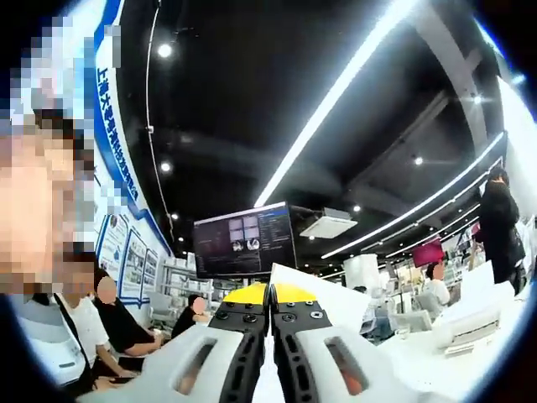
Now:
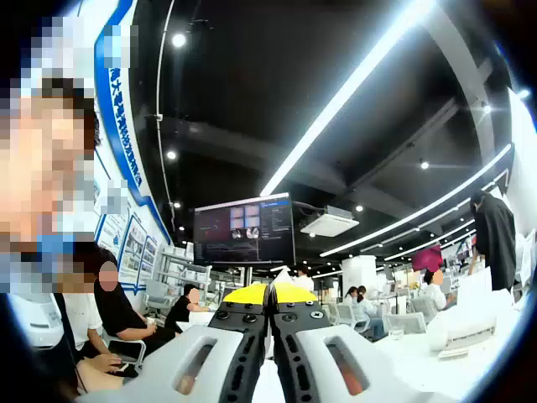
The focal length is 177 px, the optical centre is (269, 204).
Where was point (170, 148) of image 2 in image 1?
[164, 160]
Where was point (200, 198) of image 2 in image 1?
[198, 208]
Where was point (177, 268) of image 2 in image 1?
[179, 278]
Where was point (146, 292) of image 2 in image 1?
[150, 305]
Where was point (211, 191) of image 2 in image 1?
[207, 200]
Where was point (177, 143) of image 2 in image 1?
[170, 154]
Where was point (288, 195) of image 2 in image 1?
[284, 203]
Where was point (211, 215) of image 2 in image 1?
[211, 228]
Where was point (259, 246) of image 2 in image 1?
[260, 256]
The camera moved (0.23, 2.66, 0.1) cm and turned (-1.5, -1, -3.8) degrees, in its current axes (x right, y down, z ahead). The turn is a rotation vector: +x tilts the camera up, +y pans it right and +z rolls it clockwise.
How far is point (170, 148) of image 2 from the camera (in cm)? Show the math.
Match in image 1: (164, 160)
Lens distortion: too large to triangulate
Depth ≈ 245.5 cm
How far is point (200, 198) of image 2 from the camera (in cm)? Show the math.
Match in image 1: (198, 208)
Lens distortion: small
Without the rotation = (198, 208) rotated by (1.5, 1, 3.8) degrees = (202, 199)
Parallax in x = 202 - 200 = 2 px, too small to triangulate
Depth ≈ 368.8 cm
